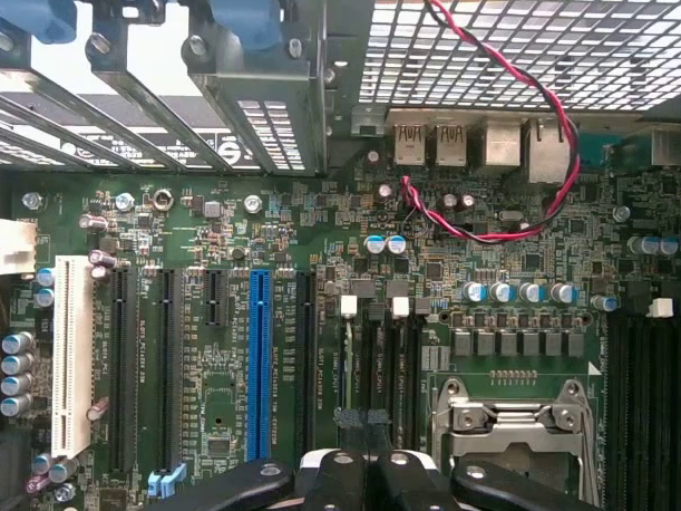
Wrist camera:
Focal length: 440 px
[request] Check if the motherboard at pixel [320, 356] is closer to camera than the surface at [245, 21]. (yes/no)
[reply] no
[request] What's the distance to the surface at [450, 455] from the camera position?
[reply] approx. 19.9cm
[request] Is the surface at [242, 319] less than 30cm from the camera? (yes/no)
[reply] yes
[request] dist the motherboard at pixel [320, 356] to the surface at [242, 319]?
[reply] approx. 4.0cm
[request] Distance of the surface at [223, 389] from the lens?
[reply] approx. 20.2cm
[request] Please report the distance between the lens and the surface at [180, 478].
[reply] approx. 19.6cm
